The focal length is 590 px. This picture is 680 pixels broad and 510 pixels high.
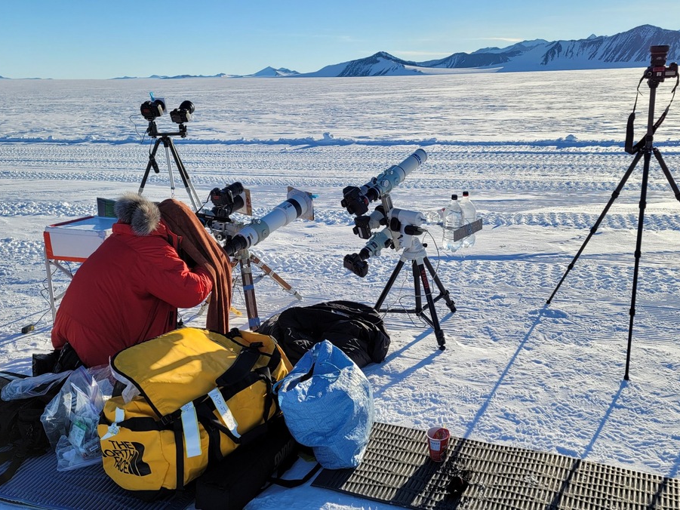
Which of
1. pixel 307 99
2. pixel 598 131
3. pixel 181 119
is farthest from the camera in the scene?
pixel 307 99

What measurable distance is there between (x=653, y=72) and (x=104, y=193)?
366 inches

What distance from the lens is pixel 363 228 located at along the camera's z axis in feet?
14.4

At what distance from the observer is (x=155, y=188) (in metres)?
11.0

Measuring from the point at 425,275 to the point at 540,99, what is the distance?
2584 centimetres

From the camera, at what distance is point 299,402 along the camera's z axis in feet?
10.1

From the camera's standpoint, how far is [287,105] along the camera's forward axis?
3050 cm

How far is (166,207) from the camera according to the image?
13.6 ft

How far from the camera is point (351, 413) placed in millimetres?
3147

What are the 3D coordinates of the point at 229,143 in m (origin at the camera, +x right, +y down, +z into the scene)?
(-3.01, -3.05, 16.47)

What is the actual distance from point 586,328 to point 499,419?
152cm

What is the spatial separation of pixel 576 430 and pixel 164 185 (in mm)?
9400

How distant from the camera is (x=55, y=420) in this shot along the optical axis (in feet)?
11.3

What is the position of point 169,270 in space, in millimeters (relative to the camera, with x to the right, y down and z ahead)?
(-1050, 95, 3726)

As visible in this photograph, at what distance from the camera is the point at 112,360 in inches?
126

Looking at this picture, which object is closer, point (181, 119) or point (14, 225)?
point (181, 119)

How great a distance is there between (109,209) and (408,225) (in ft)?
8.55

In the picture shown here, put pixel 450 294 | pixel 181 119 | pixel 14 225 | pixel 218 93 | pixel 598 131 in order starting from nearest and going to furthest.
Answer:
pixel 450 294
pixel 181 119
pixel 14 225
pixel 598 131
pixel 218 93

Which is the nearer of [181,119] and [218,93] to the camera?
[181,119]

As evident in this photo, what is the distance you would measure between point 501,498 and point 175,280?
2.25 metres

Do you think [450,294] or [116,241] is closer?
[116,241]

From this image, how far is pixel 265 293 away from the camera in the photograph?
19.7 feet

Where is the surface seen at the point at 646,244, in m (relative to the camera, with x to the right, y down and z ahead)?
(3.42, -0.12, 6.48)
